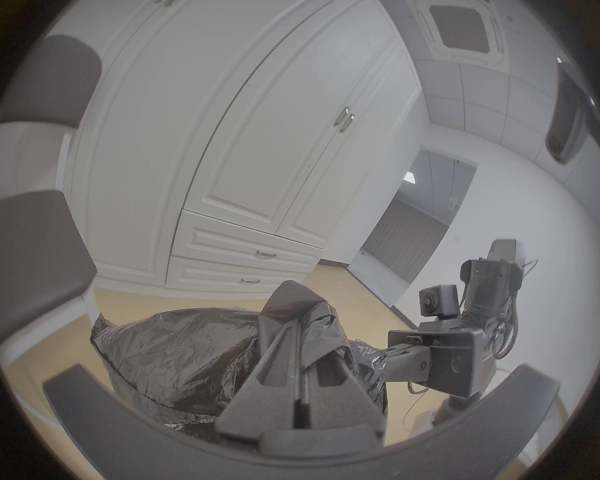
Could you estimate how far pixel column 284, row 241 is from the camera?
78.3 cm
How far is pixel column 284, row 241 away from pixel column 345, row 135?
56.9 cm
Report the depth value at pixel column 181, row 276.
57.6 cm
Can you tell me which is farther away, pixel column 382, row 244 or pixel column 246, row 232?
pixel column 382, row 244
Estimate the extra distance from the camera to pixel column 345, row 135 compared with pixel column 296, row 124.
12.8 cm
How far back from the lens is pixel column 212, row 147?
41.5 cm
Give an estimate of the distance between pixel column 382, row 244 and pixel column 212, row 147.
617.1 cm
